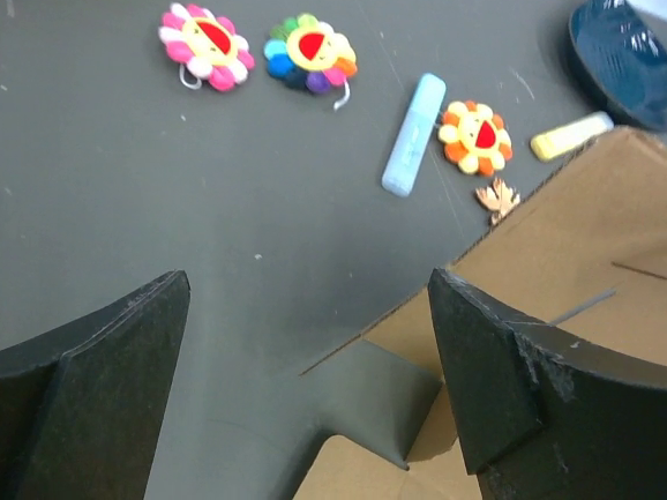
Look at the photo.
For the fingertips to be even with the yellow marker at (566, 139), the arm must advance 0.247 meters.
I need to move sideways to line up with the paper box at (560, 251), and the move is 0.104 meters to the right.
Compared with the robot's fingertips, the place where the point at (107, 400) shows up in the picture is lower.
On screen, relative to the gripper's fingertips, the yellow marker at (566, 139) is higher.
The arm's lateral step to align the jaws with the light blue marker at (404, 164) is 0.072 meters to the right.
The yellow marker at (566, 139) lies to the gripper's right.
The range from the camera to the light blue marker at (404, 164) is 0.333 meters.
